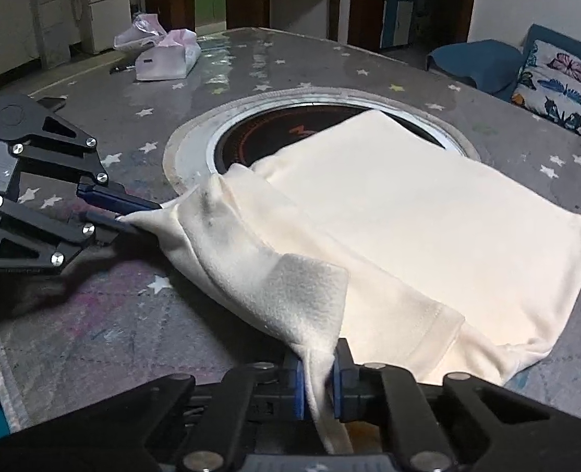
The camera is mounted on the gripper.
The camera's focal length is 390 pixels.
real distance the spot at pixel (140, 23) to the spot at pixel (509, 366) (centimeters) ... 73.3
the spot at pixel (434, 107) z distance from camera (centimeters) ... 47.6
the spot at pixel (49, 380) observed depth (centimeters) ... 18.3
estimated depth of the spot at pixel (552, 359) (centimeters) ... 18.8
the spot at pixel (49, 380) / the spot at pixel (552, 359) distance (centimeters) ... 30.2
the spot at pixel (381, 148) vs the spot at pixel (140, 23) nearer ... spot at pixel (381, 148)
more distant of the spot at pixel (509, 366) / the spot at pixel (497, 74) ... spot at pixel (497, 74)
